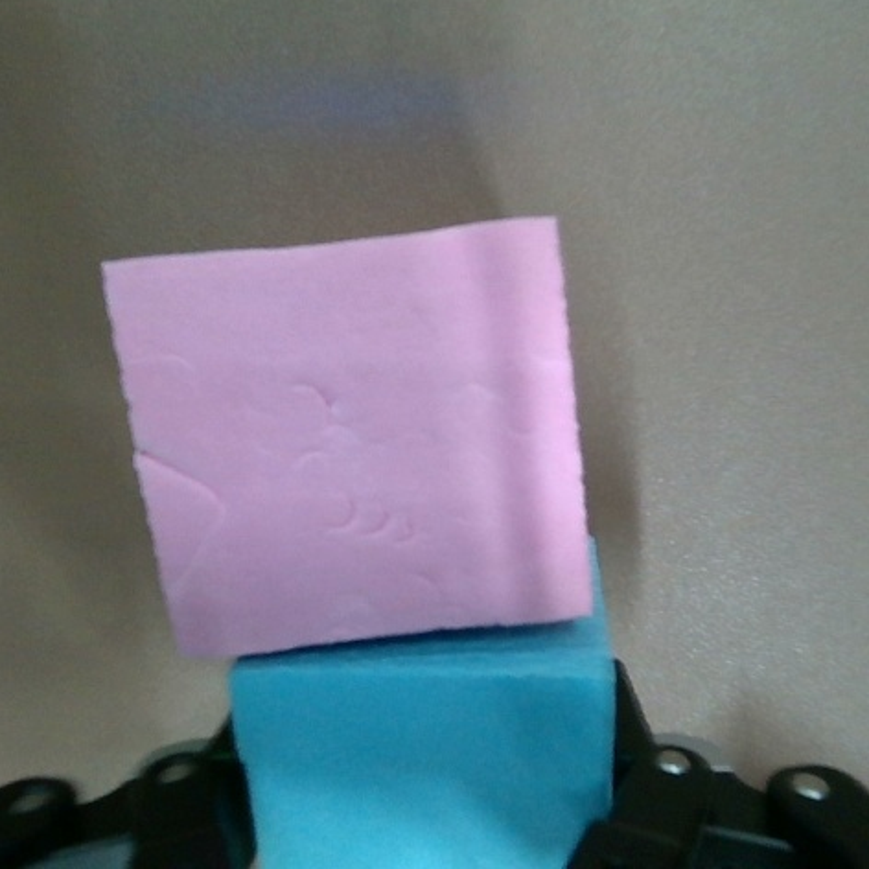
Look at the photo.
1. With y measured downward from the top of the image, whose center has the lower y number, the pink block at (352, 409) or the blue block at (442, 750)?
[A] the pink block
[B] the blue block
A
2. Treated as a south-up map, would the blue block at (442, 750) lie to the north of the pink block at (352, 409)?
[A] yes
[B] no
A
